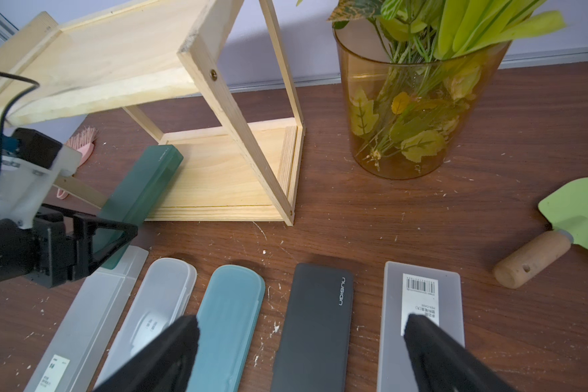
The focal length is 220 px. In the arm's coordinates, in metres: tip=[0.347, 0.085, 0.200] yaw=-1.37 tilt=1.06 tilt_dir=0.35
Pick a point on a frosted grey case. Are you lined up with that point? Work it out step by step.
Frosted grey case: pixel (397, 385)
Going straight down, the gripper lands at: (333, 346)
Error right in the image ≈ 0.055 m
Error up in the image ≈ -0.027 m
Image right, in the arm's axes = (cos(yaw), sin(yaw)) = (cos(-1.37), sin(-1.37)) = (0.199, -0.980)
Image up, in the arm's axes = (-sin(yaw), cos(yaw)) = (0.980, 0.199)
Move = error right * image right + error up * image up = 0.055 * (0.199, -0.980) + (-0.027) * (0.980, 0.199) = (-0.016, -0.059) m
Target = tip + move = (0.347, 0.085) + (-0.016, -0.059) = (0.331, 0.026) m
Distance to move = sqrt((-0.016)^2 + (-0.059)^2) = 0.061 m
Lined up (within 0.02 m)? 0.061 >= 0.02, so no
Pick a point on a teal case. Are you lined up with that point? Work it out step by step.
Teal case: pixel (232, 301)
Going straight down, the gripper lands at: (333, 346)
Error right in the image ≈ -0.122 m
Error up in the image ≈ 0.046 m
Image right, in the arm's axes = (cos(yaw), sin(yaw)) = (cos(-1.37), sin(-1.37)) = (0.199, -0.980)
Image up, in the arm's axes = (-sin(yaw), cos(yaw)) = (0.980, 0.199)
Move = error right * image right + error up * image up = -0.122 * (0.199, -0.980) + 0.046 * (0.980, 0.199) = (0.021, 0.129) m
Target = tip + move = (0.347, 0.085) + (0.021, 0.129) = (0.368, 0.214) m
Distance to move = sqrt(0.021^2 + 0.129^2) = 0.131 m
Lined up (within 0.02 m)? 0.131 >= 0.02, so no
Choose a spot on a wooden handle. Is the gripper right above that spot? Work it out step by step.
Wooden handle: pixel (517, 269)
Going straight down, the gripper lands at: (333, 346)
Error right in the image ≈ 0.178 m
Error up in the image ≈ 0.058 m
Image right, in the arm's axes = (cos(yaw), sin(yaw)) = (cos(-1.37), sin(-1.37)) = (0.199, -0.980)
Image up, in the arm's axes = (-sin(yaw), cos(yaw)) = (0.980, 0.199)
Move = error right * image right + error up * image up = 0.178 * (0.199, -0.980) + 0.058 * (0.980, 0.199) = (0.092, -0.163) m
Target = tip + move = (0.347, 0.085) + (0.092, -0.163) = (0.439, -0.078) m
Distance to move = sqrt(0.092^2 + (-0.163)^2) = 0.187 m
Lined up (within 0.02 m)? 0.187 >= 0.02, so no
